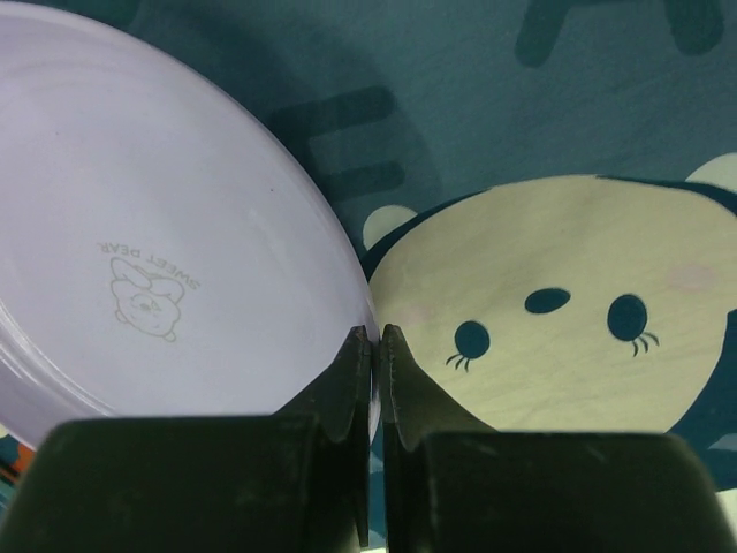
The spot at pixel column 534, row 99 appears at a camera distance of 12.9 cm.
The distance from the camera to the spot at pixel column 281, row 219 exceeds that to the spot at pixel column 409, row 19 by 2.6 cm.
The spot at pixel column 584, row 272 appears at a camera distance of 15.3 cm.
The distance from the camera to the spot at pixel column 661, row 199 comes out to 13.8 cm.
